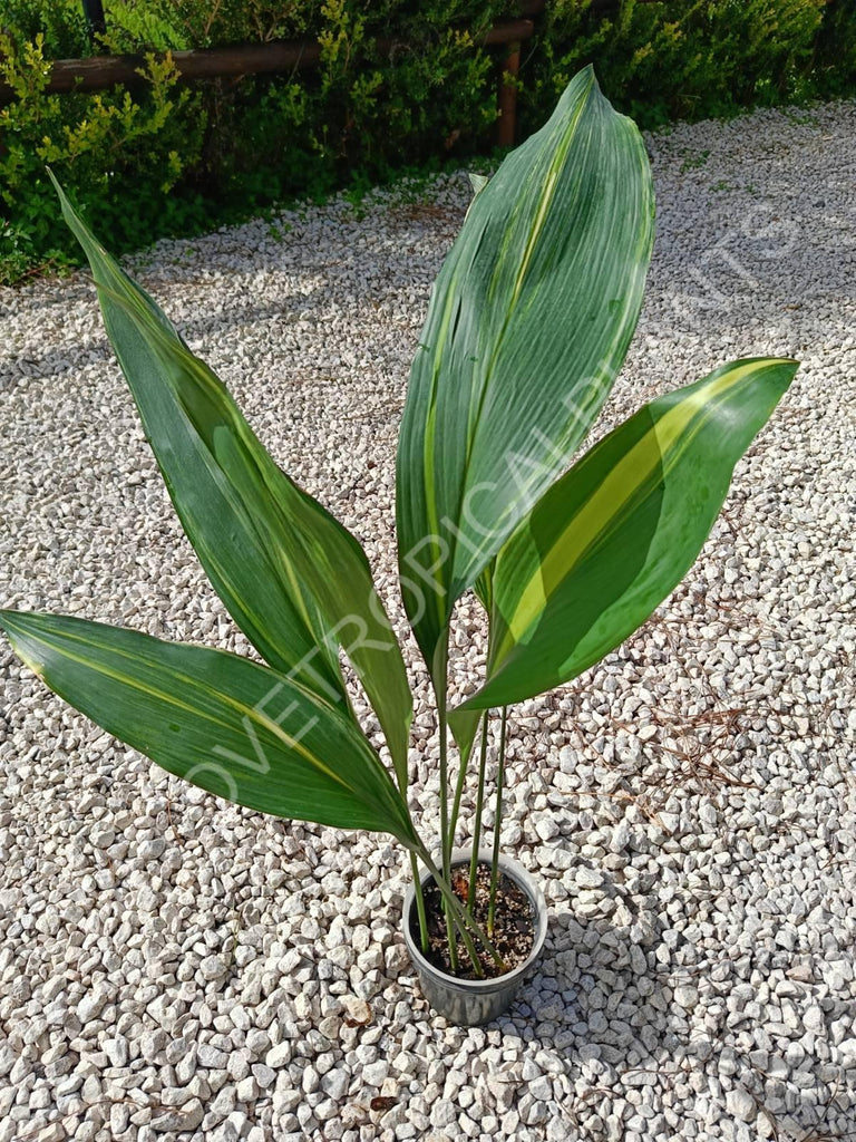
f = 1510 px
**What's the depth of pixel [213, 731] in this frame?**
About 105.0 centimetres from the camera.

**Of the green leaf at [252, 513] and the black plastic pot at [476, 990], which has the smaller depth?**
I'd say the green leaf.

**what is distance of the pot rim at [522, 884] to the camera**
It's about 144.1 centimetres away.

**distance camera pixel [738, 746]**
The depth is 173.1 centimetres.

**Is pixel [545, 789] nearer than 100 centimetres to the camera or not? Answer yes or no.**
No.

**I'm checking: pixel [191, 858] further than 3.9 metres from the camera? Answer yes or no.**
No.

